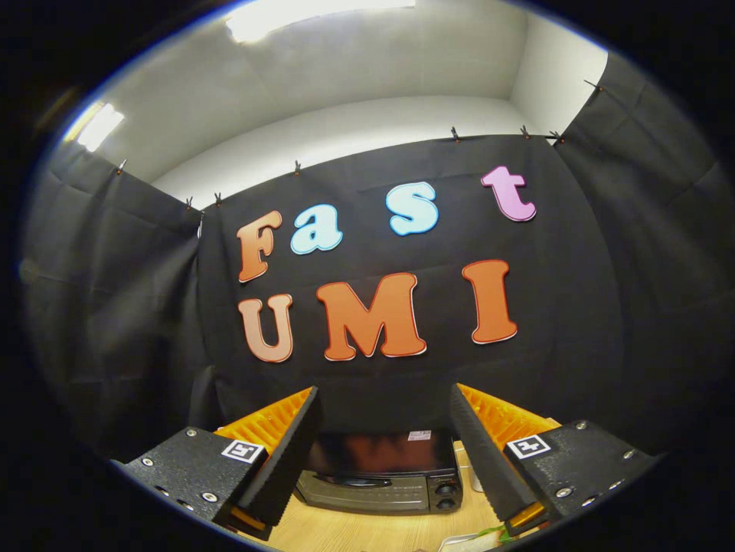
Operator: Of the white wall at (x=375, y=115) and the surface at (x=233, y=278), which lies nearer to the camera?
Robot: the surface at (x=233, y=278)
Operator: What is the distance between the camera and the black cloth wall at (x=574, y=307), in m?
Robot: 0.623 m
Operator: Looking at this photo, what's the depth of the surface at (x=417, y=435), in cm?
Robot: 41.8 cm
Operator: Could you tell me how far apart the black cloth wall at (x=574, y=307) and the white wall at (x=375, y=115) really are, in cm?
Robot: 233.0 cm
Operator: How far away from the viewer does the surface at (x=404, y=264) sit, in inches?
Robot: 31.7 in
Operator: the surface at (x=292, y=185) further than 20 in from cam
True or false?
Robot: true
